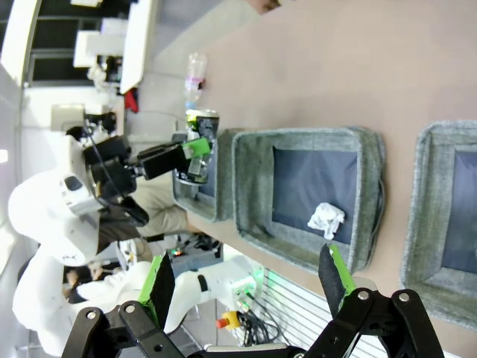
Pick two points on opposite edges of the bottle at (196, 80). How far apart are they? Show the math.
Real size ≈ 5.9 cm
Edge pixels: (185, 79), (204, 82)
Size in pixels = √((204 − 185)² + (82 − 79)²) = 19 px
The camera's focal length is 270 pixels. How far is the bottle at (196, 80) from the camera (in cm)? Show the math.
Distance = focal length × real size ÷ size in pixels = 270 × 5.9 ÷ 19 = 83.8 cm
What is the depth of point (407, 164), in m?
0.338
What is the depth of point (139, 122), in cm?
438.2
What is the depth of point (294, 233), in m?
0.535
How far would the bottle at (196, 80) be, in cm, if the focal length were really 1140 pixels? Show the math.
Distance = focal length × real size ÷ size in pixels = 1140 × 5.9 ÷ 19 = 354.0 cm
